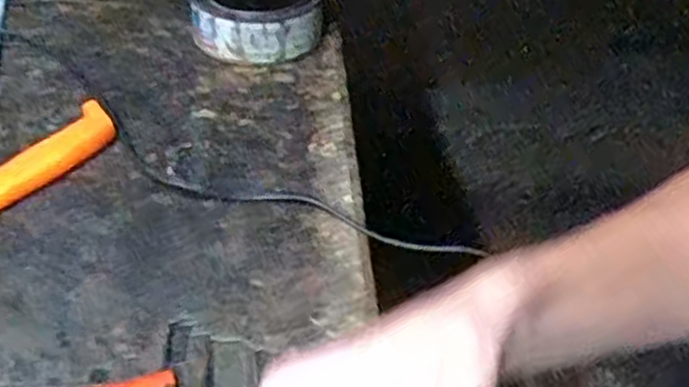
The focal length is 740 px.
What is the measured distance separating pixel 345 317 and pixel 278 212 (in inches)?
3.41

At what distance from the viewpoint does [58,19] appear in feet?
1.959

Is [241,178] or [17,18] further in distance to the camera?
[17,18]

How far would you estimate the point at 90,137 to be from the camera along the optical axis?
1.573 feet

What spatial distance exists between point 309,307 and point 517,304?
14.5cm

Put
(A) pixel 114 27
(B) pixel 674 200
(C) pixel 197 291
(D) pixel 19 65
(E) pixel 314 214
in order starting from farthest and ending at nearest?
(A) pixel 114 27
(D) pixel 19 65
(E) pixel 314 214
(C) pixel 197 291
(B) pixel 674 200

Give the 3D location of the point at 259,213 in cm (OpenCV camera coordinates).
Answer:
(-5.2, 1.2, 45.4)

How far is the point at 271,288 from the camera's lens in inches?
16.28

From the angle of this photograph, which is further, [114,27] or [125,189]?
[114,27]

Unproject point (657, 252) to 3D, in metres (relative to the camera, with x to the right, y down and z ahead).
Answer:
(0.141, 0.026, 0.338)

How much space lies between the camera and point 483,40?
0.550 meters

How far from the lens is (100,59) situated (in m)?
0.577

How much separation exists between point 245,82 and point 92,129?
12.5cm

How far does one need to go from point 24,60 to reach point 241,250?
252mm

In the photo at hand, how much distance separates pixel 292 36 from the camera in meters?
0.567

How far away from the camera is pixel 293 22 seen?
22.10 inches

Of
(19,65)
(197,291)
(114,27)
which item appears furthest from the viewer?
(114,27)

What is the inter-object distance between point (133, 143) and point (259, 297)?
6.15 inches

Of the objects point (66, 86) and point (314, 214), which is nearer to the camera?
point (314, 214)

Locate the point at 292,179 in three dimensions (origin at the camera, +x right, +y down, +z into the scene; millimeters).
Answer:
(-34, -9, 479)

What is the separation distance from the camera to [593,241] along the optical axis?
0.336m

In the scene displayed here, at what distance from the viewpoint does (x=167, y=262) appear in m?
0.421

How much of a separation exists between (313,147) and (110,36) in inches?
8.47
